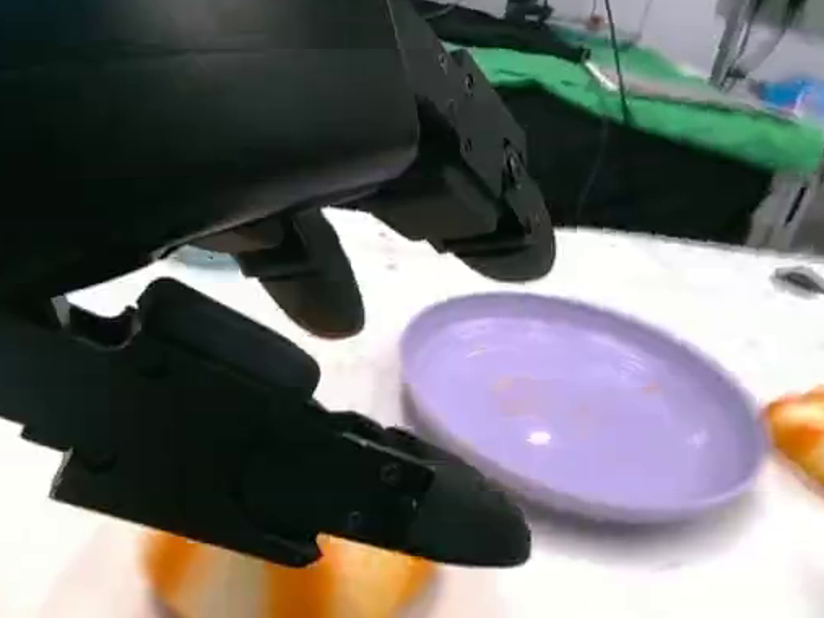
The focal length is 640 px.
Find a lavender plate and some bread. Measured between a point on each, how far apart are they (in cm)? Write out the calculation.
Lavender plate: pixel (600, 417), depth ≈ 36.1 cm
Bread: pixel (260, 615), depth ≈ 20.5 cm
Offset across the image ≈ 15.7 cm
Depth offset = 36.1 − 20.5 = 15.6 cm
Straight-line distance = √(offset across the image² + depth offset²) = √(15.7² + 15.6²) = 22.1 cm
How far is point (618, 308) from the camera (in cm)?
51.4
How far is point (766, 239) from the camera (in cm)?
104.7
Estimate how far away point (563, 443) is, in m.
0.334
